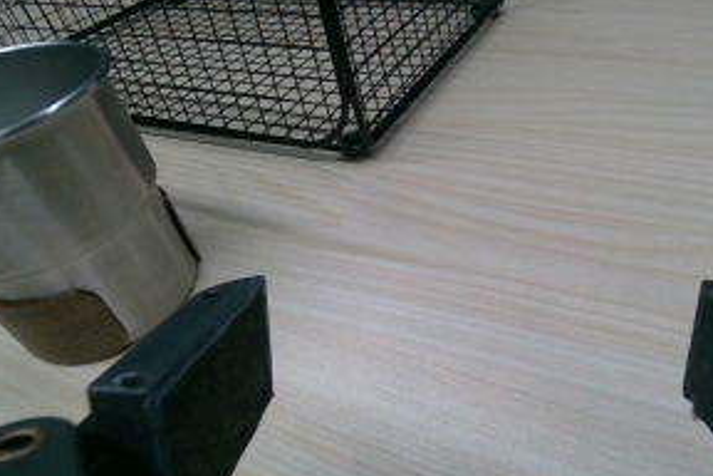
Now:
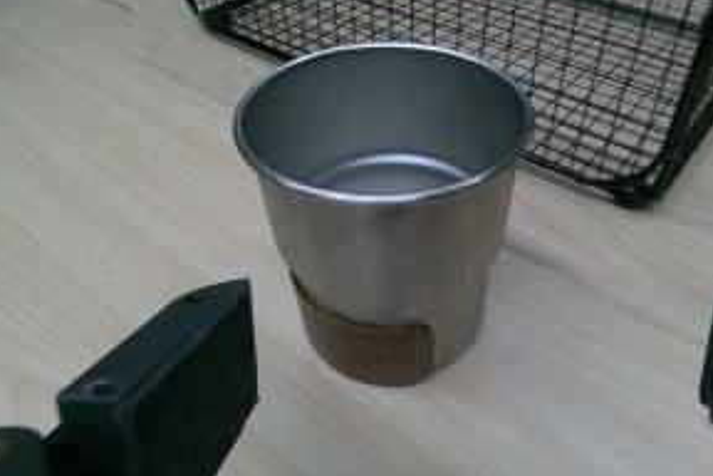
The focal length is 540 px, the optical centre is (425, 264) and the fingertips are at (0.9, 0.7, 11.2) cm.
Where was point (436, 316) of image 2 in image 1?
[92, 278]
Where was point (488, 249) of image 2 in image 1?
[128, 185]
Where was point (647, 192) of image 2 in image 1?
[356, 140]
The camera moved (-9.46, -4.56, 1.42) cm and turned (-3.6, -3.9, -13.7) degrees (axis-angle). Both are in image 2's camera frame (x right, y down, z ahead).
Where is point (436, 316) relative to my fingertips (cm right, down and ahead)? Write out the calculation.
In image 1: (92, 278)
Lens distortion: small
Corrected for the turn = (92, 278) rotated by (3.6, 3.9, 13.7) degrees = (149, 172)
Disparity in x = 149 - 436 = -287 px
Pixels from centre = 149 - 425 = -276 px
Depth = (focal length · move right - pixels from centre · move ahead) / disparity = (540 · (-9.46) - (-276) · 1.42) / (-287) = (-5108.4 - (-391.92)) / (-287) = -4716.48 / (-287) = 16.4 cm
Right of the camera = (x - centre x) · depth / focal length = (436 - 425) · 16.4 / 540 = 0.3 cm
Down from the camera = (y - centre y) · depth / focal length = (316 - 264) · 16.4 / 540 = 1.6 cm
Offset = (right, down, depth) - fingertips = (0.3, 1.6, 16.4) - (0.9, 0.7, 11.2) = (-0.6, 0.9, 5.2) cm
Between the fingers? no
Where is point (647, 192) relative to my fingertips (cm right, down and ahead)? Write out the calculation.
In image 1: (356, 140)
Lens distortion: small
Corrected for the turn = (356, 140) rotated by (3.6, 3.9, 13.7) degrees = (428, 96)
Disparity in x = 428 - 647 = -219 px
Pixels from centre = 428 - 425 = 3 px
Depth = (focal length · move right - pixels from centre · move ahead) / disparity = (540 · (-9.46) - 3 · 1.42) / (-219) = (-5108.4 - 4.26) / (-219) = -5112.66 / (-219) = 23.3 cm
Right of the camera = (x - centre x) · depth / focal length = (647 - 425) · 23.3 / 540 = 9.6 cm
Down from the camera = (y - centre y) · depth / focal length = (192 - 264) · 23.3 / 540 = -3.1 cm
Offset = (right, down, depth) - fingertips = (9.6, -3.1, 23.3) - (0.9, 0.7, 11.2) = (8.7, -3.8, 12.1) cm
Between the fingers? no
